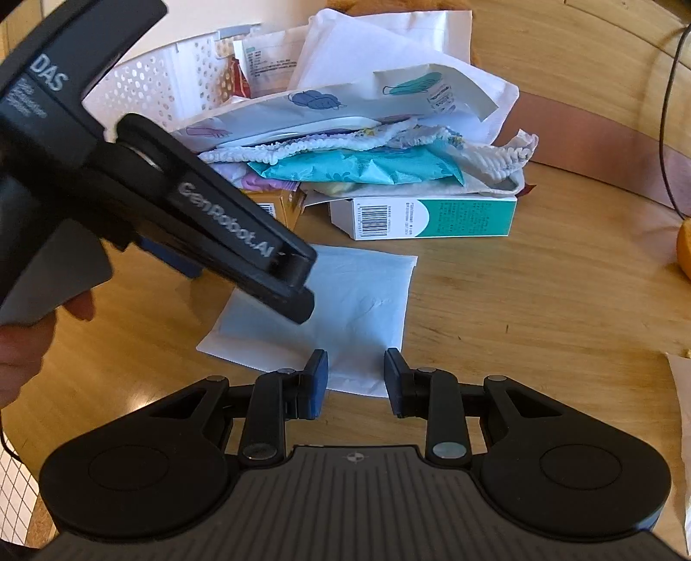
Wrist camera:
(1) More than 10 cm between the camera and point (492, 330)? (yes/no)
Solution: yes
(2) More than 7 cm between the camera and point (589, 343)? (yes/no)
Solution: yes
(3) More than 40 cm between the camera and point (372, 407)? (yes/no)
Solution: no
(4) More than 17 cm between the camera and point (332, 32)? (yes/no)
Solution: yes
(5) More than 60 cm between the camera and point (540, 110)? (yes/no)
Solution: no
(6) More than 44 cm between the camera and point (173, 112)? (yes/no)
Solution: no
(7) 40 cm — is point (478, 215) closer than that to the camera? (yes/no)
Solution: yes
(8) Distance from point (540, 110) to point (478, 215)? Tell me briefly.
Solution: Best guess: 20.0 cm.
